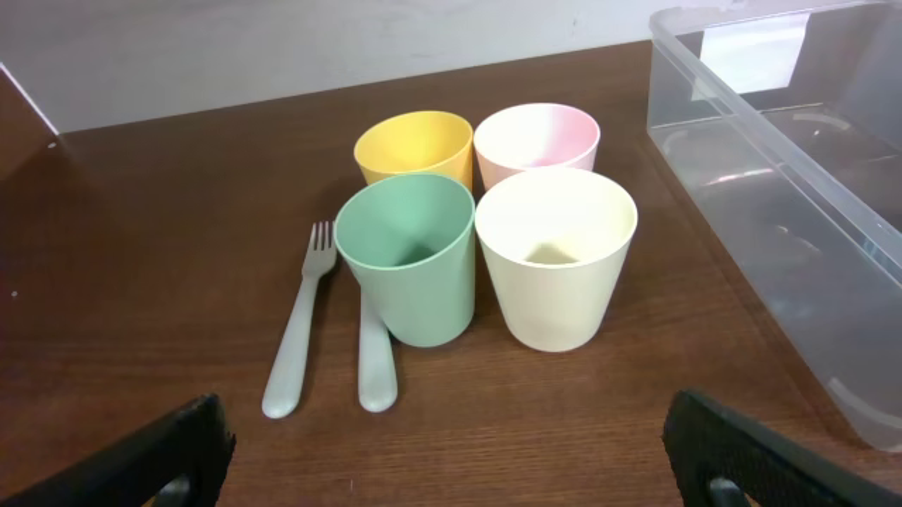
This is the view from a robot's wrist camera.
How much reach is still needed along the approach axis to get level with the container at (775, 96)? Roughly is fine. Approx. 346 millimeters.
How far ahead of the fingertips is the white fork at (286, 375), measured along the gripper's pointing direction? Roughly is fine. Approx. 142 millimeters.
Would the gripper still be short of the yellow bowl at (420, 141) after advancing 130 millimeters in the direction it points? Reply YES or NO. YES.
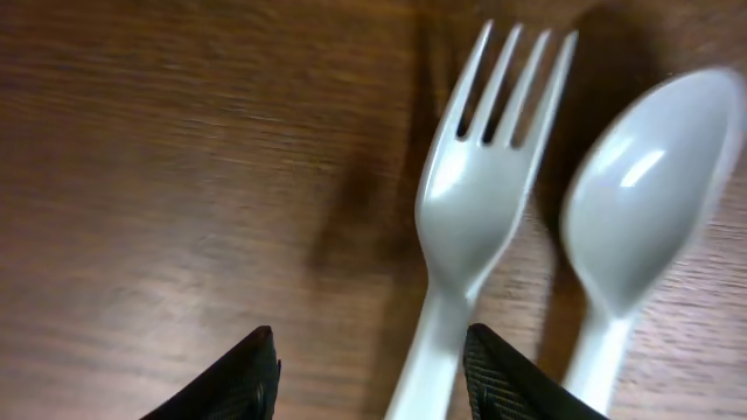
How much reach is still needed along the approach axis to get level with the cutlery at (651, 174)? Roughly is fine. Approx. 11 millimeters.
How far ahead of the fingertips is the white fork at (479, 174), measured along the gripper's pointing direction? Roughly is fine. Approx. 12 millimeters.
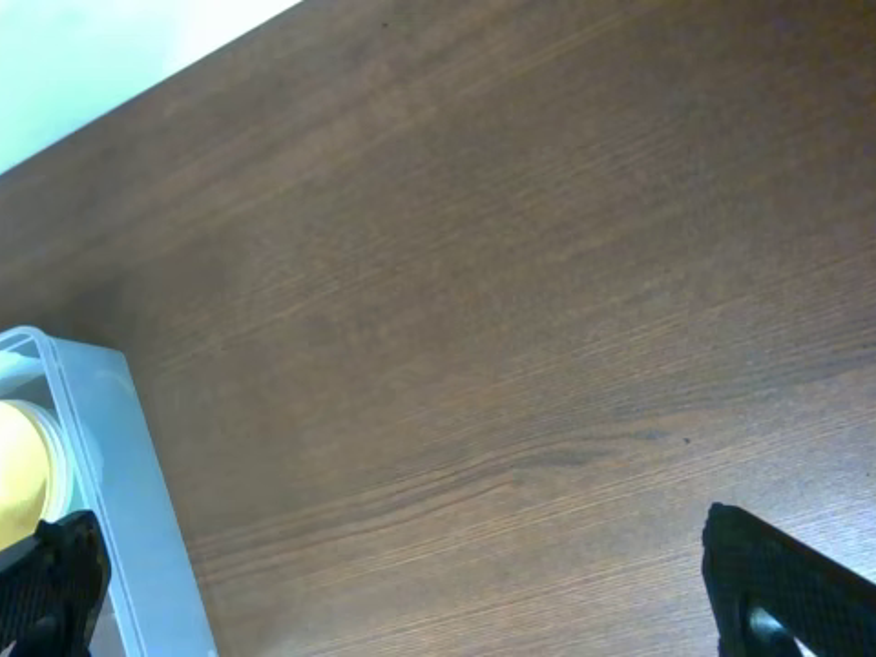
How much reach is still needed along the approach axis to get level with the container at (61, 375)? Roughly is fine. Approx. 285 millimeters.
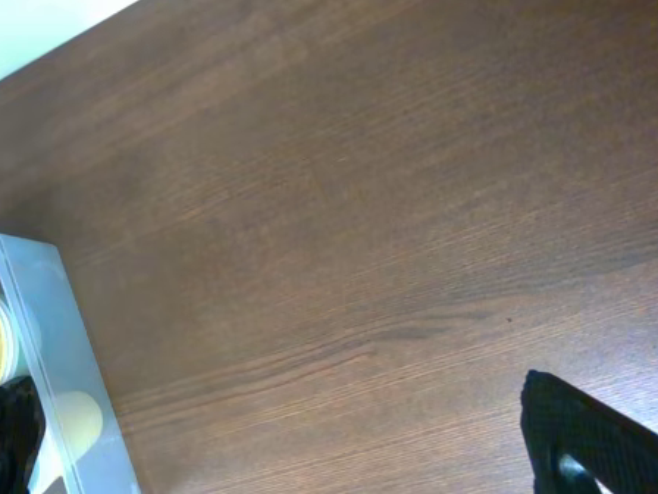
How much reach is still needed along the approach axis to get level with the container at (8, 265)? Roughly is fine. Approx. 288 millimeters.
